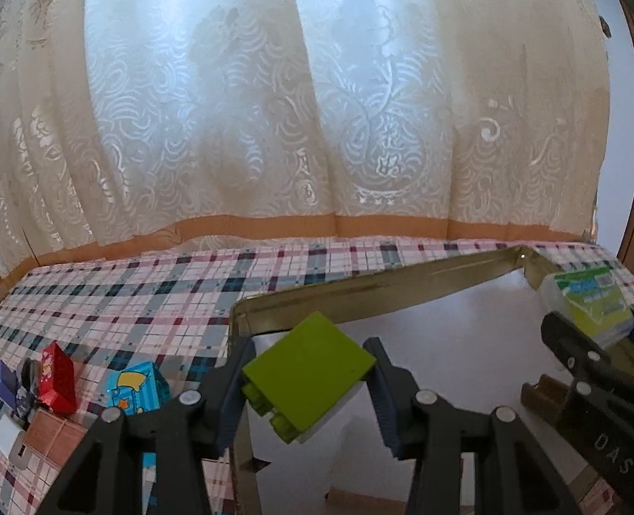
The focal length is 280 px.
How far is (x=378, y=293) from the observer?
20.9cm

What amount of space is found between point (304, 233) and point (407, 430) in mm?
293

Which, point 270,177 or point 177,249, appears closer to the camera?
point 270,177

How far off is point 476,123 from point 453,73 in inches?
2.58

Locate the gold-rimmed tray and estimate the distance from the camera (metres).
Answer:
[361, 289], 0.203 metres

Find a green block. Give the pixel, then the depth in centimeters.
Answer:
(311,366), 9.0 centimeters

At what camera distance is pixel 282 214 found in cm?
33.2

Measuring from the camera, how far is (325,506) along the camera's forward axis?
0.10 meters

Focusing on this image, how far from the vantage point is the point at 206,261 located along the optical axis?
1.059ft

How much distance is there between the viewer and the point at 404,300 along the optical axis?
0.22 m

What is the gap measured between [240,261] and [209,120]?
17.5cm

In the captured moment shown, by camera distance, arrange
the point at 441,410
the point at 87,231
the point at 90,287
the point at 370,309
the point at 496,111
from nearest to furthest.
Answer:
the point at 441,410 < the point at 370,309 < the point at 496,111 < the point at 90,287 < the point at 87,231

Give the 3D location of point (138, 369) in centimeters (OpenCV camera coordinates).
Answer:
(-12.1, 7.4, 14.8)

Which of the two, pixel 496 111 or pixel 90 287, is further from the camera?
pixel 90 287

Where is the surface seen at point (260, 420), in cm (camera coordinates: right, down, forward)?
(-3.3, 9.8, 14.3)

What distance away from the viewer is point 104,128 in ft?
0.78

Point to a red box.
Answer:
[60,380]

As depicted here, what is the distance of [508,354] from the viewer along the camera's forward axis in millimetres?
173

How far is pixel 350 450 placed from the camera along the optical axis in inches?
4.99

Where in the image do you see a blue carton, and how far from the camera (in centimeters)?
(137, 389), 13.5 centimeters

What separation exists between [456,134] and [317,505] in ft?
1.19

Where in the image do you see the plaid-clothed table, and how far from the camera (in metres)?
[134, 300], 0.262 metres
